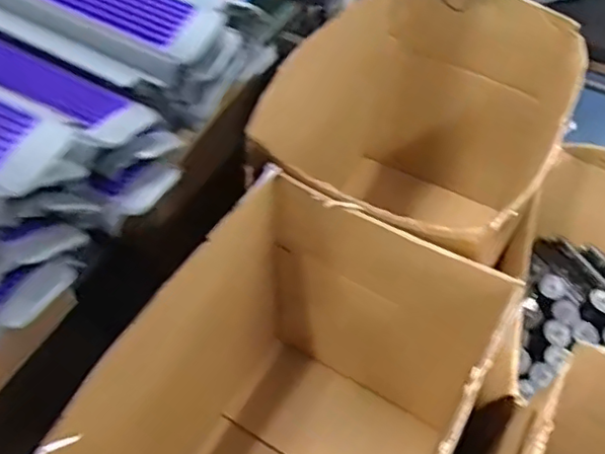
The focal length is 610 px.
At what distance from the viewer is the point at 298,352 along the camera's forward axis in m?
1.19

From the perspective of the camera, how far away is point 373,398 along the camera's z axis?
1170 millimetres

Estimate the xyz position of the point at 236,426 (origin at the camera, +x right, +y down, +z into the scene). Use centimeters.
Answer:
(-11.9, 36.0, 113.2)

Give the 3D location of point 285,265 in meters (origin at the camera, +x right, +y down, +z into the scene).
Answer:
(-0.030, 0.066, 1.080)

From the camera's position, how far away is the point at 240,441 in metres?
1.12

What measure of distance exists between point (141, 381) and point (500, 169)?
0.91 metres

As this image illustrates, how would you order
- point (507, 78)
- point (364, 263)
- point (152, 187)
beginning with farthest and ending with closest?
point (507, 78), point (364, 263), point (152, 187)

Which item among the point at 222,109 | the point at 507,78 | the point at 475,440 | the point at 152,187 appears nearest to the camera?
the point at 152,187

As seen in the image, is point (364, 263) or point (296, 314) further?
point (296, 314)

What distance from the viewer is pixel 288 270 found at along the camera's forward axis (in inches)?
42.92

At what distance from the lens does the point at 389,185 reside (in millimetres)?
1514

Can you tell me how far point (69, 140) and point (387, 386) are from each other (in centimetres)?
88.4

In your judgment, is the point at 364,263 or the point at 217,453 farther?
the point at 217,453

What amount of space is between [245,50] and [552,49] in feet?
2.62

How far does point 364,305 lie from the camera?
111.2 cm

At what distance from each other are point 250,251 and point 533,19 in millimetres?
704

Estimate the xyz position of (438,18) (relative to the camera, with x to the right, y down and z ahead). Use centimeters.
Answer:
(27.4, -42.0, 120.8)

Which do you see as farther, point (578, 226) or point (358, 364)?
point (578, 226)

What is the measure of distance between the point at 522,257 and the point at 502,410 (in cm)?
27.1

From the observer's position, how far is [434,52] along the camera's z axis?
4.214ft

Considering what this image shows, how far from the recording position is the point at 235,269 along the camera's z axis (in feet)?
3.09

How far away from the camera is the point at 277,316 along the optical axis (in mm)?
1151

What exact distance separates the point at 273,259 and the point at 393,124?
21.76 inches
